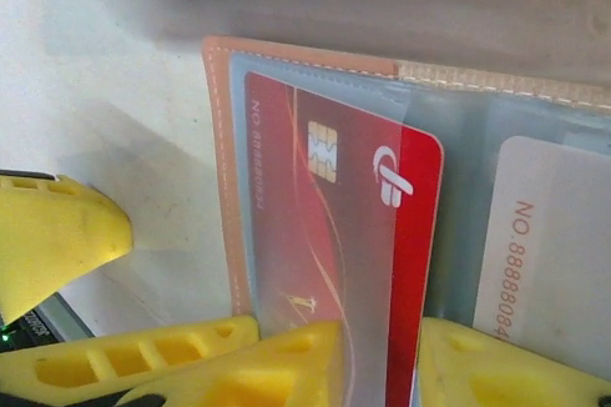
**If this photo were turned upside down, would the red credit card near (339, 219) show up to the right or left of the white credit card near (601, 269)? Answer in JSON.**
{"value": "right"}

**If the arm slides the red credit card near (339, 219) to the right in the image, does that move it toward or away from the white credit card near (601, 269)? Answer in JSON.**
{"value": "toward"}

